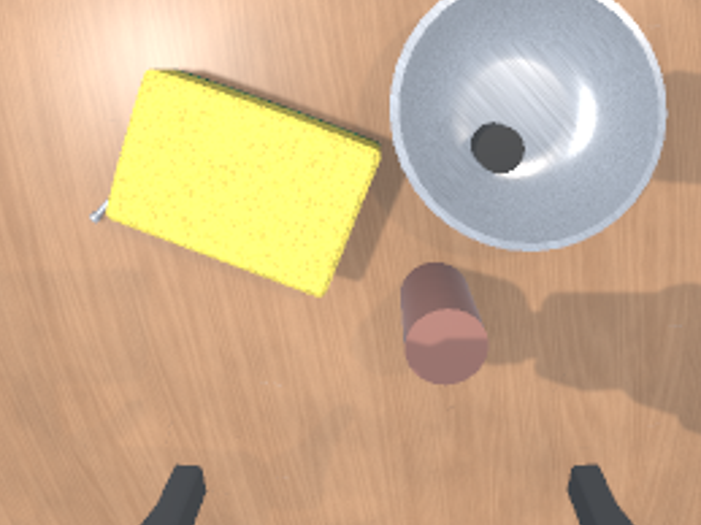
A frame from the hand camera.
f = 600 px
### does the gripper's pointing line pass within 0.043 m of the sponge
Nope.

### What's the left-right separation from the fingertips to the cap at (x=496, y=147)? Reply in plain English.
Maybe 0.039 m right.

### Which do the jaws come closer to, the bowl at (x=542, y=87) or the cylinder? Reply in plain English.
Closer one's the cylinder.

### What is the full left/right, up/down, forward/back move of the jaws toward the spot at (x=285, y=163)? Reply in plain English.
Approximately 0.034 m left, 0.045 m up and 0.108 m forward.

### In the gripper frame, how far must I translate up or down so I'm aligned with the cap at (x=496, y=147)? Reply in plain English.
Go 0.049 m up.

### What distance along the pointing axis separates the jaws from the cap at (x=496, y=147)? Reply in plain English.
Approximately 0.119 m.

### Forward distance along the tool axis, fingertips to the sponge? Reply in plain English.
Around 0.107 m forward.

